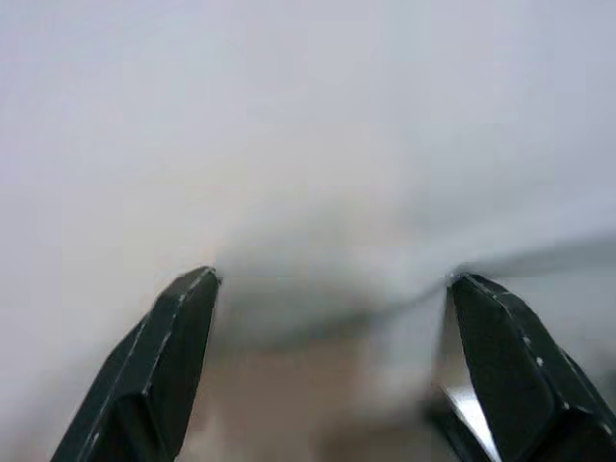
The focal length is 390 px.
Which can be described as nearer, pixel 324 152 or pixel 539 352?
pixel 539 352

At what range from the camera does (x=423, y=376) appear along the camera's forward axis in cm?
11.3

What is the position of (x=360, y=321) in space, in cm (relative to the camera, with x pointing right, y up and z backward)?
(1.3, -2.5, -10.6)

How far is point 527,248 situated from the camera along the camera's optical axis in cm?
9.8

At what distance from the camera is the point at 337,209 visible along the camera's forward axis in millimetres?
97

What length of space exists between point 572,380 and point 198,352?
7.3 centimetres

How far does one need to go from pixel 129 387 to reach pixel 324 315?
5.2cm

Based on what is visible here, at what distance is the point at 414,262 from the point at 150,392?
0.066 metres

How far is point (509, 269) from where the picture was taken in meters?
0.101

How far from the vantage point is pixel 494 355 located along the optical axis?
8.3 cm

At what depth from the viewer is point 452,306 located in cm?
10.5

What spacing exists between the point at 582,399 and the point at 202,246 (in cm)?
8.3

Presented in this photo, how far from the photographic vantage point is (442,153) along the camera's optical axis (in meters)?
0.100

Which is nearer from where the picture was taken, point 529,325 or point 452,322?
point 529,325

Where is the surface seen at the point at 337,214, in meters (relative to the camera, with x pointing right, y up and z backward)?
(0.006, 0.004, -0.097)

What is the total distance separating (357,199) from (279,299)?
0.108 feet

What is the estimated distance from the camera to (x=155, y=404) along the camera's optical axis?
68mm

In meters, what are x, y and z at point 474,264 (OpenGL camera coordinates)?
(0.042, -0.009, -0.100)

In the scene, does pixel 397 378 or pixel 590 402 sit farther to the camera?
pixel 397 378

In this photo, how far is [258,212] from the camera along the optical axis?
100mm

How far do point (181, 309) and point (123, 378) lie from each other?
1.7 centimetres
